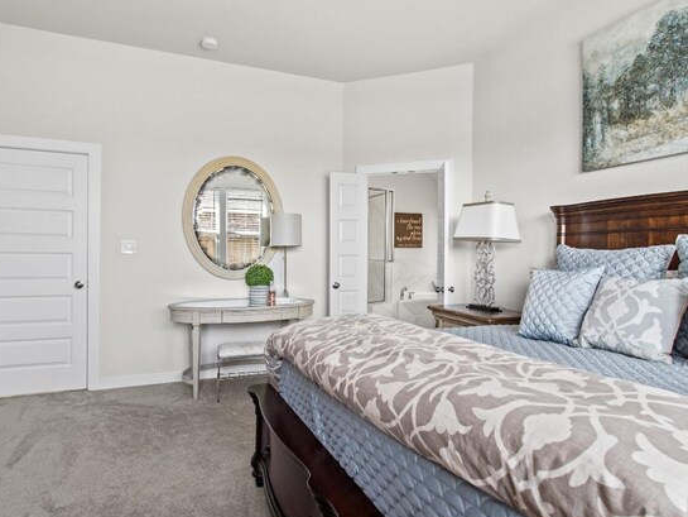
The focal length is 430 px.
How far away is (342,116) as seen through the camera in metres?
4.45

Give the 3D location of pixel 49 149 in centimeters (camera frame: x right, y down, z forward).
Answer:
(-238, -88, 343)

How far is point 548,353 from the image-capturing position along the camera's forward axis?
1.73 meters

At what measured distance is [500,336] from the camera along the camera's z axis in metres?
2.06

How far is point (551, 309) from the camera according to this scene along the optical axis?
205 cm

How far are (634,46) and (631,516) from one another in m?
2.75

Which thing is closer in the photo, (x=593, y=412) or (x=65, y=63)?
(x=593, y=412)

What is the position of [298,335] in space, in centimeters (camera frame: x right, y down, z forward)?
(-19, 33, 182)

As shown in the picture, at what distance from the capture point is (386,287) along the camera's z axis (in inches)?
232

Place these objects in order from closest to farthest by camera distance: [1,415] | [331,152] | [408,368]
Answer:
1. [408,368]
2. [1,415]
3. [331,152]

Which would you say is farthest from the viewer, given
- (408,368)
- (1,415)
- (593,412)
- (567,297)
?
(1,415)

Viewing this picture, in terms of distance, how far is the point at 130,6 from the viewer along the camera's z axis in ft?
10.1

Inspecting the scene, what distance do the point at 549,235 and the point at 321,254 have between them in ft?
6.96

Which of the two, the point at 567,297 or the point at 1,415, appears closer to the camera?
the point at 567,297

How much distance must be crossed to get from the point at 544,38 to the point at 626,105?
96cm

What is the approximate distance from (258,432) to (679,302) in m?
1.84

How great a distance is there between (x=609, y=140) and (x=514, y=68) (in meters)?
1.15

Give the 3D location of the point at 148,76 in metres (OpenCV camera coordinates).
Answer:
(-1.72, -1.59, 3.74)

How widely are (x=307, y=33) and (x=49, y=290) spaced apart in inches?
116

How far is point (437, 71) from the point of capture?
160 inches

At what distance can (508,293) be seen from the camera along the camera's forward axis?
11.4 ft

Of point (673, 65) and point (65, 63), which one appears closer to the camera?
point (673, 65)

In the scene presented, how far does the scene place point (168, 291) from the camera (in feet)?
12.5
